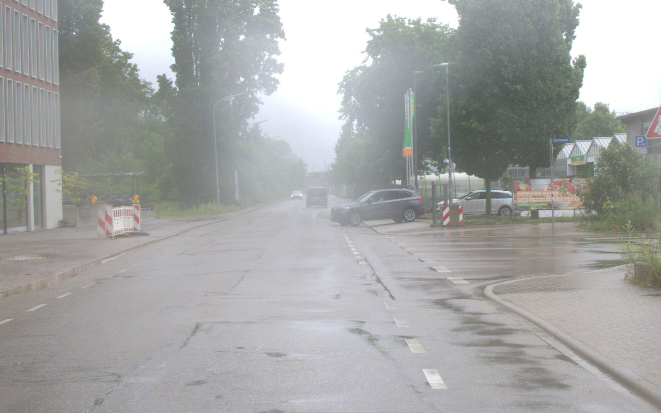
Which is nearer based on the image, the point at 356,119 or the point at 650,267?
the point at 650,267

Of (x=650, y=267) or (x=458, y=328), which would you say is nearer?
(x=458, y=328)

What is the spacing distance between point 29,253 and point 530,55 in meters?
21.2

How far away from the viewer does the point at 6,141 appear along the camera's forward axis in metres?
52.9

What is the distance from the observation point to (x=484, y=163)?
5950 centimetres

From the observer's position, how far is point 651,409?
8721 mm

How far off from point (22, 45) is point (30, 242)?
18.7 m

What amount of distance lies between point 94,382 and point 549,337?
5307 millimetres

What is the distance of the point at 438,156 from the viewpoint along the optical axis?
72161mm

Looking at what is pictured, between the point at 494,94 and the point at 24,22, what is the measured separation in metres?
23.2

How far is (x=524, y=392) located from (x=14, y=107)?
47954mm

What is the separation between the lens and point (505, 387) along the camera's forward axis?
9.67 metres

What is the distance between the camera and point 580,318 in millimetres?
14424

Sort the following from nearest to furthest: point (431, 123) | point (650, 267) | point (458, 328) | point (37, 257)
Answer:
point (458, 328), point (650, 267), point (37, 257), point (431, 123)

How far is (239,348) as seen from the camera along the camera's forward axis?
1209 cm

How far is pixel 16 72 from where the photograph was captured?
178 ft

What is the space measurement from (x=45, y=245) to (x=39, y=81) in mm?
20802

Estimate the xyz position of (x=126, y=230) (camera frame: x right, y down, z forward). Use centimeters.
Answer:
(-717, 98, 4187)

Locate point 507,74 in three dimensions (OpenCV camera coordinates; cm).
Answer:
(711, -504, 4688)

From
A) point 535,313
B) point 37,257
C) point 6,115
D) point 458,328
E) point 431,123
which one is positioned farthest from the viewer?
point 431,123

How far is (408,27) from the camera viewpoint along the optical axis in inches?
2972

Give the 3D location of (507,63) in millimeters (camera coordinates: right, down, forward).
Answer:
(7108, -5478, 46750)

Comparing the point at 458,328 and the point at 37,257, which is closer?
the point at 458,328
